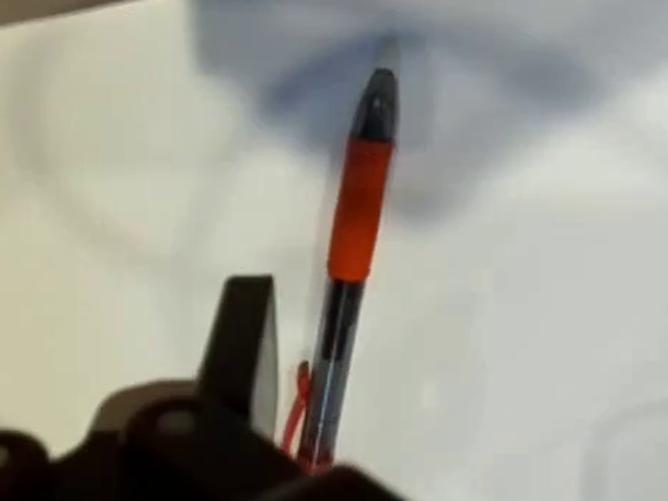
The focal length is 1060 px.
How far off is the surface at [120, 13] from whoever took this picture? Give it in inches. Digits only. 9.1
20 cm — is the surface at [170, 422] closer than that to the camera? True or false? true
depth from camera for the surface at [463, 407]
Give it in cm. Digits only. 29.9
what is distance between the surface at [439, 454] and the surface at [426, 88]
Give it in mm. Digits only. 114
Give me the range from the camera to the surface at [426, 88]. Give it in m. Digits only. 0.246
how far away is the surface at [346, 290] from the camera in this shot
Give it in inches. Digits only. 10.5
